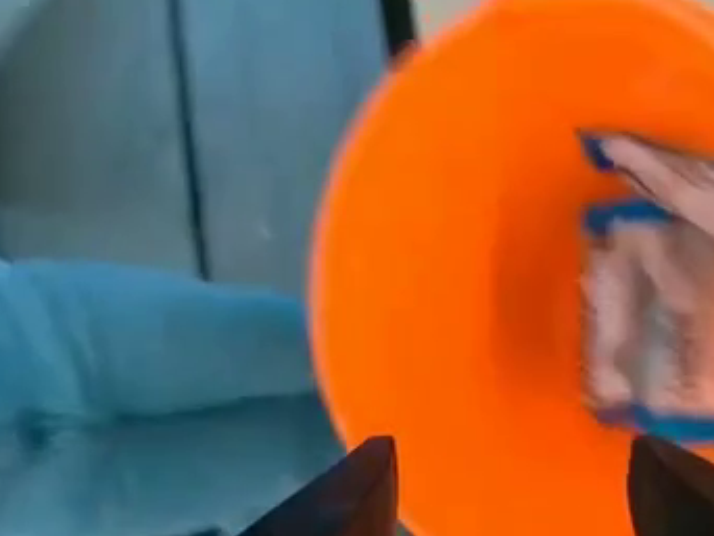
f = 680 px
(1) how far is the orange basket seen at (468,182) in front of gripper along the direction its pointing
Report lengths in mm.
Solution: 135
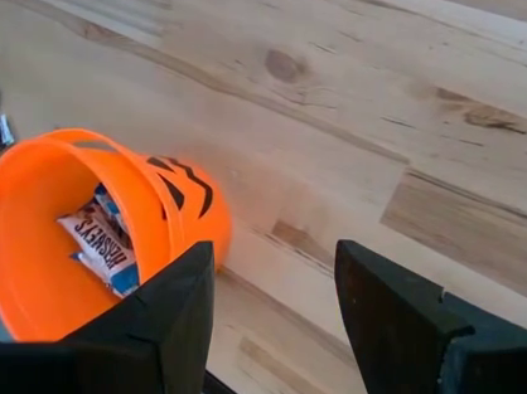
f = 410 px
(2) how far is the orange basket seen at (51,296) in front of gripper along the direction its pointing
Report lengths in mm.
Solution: 153
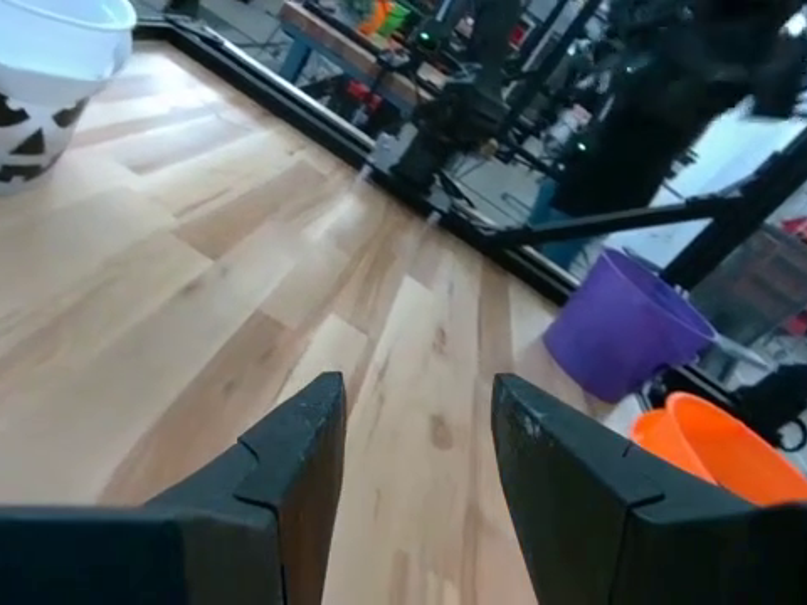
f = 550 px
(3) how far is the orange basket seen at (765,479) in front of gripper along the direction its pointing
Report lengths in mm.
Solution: 198
